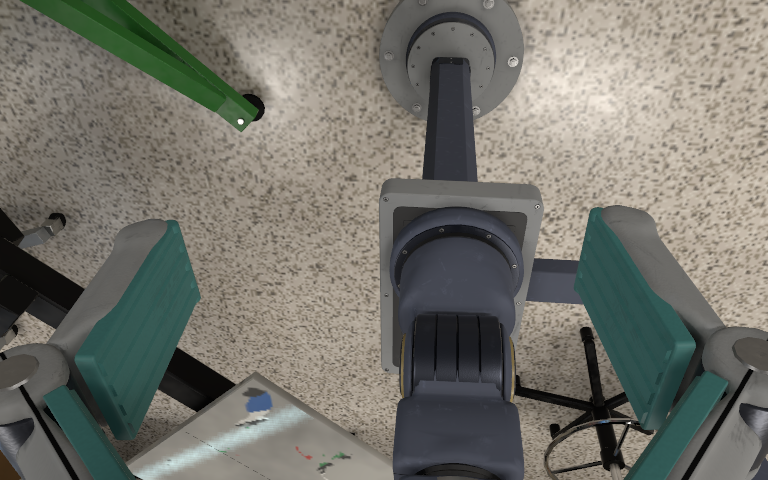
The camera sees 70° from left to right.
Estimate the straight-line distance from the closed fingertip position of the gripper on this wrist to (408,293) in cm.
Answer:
34.6

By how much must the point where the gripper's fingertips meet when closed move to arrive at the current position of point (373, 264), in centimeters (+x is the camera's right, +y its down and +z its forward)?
(-3.6, 8.0, 172.7)

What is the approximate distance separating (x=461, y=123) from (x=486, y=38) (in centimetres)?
38.4

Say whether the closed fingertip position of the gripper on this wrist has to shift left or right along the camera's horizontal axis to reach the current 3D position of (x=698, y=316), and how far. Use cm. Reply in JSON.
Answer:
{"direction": "right", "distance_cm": 5.5}

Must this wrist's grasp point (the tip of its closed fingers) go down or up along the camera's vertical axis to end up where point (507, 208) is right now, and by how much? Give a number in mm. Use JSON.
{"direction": "up", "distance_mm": 33}

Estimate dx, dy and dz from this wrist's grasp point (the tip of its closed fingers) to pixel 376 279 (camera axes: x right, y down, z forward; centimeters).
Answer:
(-2.6, 13.4, 176.6)

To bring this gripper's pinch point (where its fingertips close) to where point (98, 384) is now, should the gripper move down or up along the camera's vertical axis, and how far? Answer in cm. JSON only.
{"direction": "down", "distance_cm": 2.3}

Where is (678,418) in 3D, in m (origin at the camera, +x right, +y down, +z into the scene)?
(0.043, 0.026, 0.080)

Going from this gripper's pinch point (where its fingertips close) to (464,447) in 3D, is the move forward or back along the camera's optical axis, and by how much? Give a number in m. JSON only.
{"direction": "forward", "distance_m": 0.228}

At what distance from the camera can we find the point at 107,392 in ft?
0.33

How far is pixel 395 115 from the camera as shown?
153.1 cm

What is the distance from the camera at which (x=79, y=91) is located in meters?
1.58

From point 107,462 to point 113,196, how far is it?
192.6cm

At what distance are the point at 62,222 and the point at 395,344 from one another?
1.65 meters

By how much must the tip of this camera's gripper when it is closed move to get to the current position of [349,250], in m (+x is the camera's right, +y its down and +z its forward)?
(-0.116, 0.032, 1.700)

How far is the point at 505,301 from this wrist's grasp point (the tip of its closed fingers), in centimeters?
35.2

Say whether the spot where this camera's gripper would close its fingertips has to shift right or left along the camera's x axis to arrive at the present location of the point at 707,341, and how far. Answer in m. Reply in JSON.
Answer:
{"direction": "right", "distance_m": 0.054}

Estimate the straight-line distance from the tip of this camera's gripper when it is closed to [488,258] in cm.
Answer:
36.3

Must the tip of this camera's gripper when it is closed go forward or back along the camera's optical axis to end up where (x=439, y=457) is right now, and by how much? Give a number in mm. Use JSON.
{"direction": "forward", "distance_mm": 226}

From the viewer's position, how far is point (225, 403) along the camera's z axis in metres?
0.83
